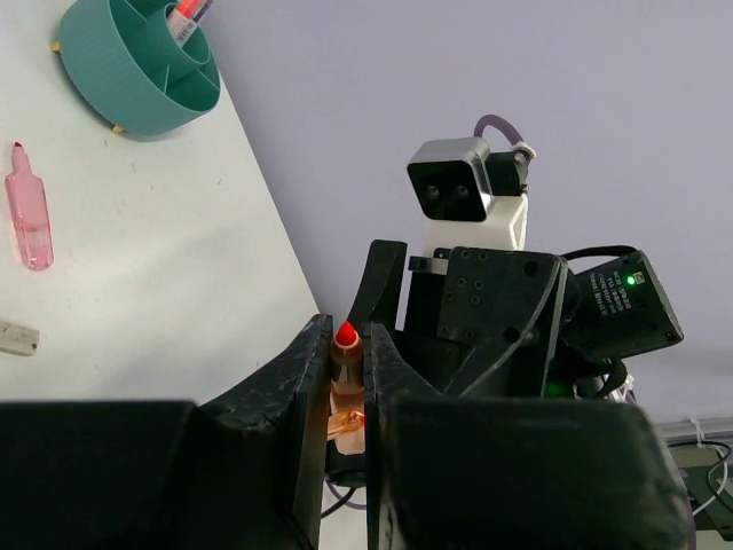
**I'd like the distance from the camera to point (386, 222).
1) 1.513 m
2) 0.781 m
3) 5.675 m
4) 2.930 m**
2

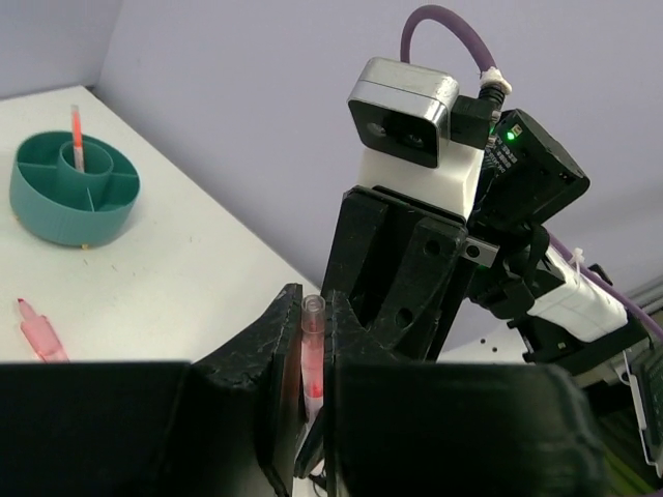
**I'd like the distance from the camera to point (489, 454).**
0.030 m.

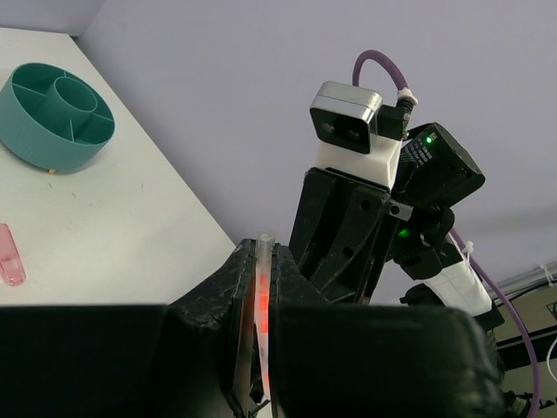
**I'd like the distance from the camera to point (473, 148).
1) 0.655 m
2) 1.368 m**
1

